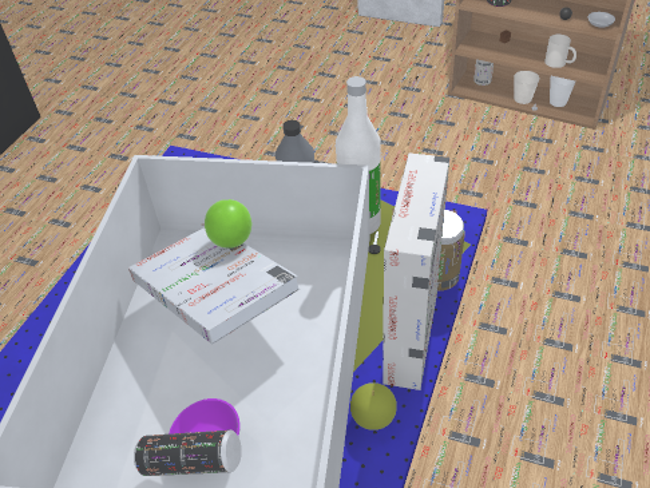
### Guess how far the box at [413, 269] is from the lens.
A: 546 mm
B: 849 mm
B

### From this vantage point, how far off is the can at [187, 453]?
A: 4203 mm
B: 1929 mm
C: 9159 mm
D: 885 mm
D

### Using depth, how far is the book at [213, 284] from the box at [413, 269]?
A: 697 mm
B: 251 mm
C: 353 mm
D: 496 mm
C

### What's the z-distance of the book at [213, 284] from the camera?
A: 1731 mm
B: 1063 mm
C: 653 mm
B

